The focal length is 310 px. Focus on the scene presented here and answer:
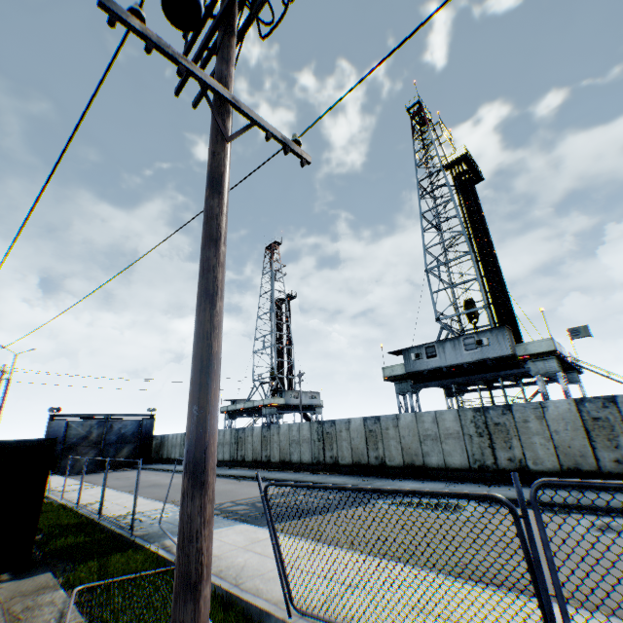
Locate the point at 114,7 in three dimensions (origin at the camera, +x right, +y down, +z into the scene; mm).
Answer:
(-1588, -2451, 2510)

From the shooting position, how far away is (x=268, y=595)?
5.74 meters

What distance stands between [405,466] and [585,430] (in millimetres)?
8637

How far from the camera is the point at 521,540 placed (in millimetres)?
3186

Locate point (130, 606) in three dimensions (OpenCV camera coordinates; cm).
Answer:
(-329, 538, 567)

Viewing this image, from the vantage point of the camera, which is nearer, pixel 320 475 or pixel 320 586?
pixel 320 586

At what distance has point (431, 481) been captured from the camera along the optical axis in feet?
52.6

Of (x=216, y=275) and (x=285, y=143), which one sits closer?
(x=216, y=275)

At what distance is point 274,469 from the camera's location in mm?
24906

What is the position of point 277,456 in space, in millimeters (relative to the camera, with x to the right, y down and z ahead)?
(-2712, 11674, 25156)

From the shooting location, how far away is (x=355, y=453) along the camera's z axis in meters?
20.2

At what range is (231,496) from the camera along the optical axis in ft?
53.3

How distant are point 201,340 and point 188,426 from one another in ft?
1.97

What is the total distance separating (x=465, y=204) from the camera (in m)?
27.8

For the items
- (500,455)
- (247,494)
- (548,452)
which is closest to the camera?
(548,452)

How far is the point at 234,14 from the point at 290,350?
49.1m

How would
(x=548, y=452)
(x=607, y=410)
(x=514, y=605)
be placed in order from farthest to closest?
(x=548, y=452) → (x=607, y=410) → (x=514, y=605)

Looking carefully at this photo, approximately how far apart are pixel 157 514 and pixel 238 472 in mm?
13257

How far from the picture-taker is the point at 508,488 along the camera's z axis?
13367 millimetres

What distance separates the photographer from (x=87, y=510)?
14062 mm

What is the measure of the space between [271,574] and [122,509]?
36.0 ft

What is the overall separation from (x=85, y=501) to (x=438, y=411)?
1932cm

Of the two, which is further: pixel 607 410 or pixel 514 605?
pixel 607 410
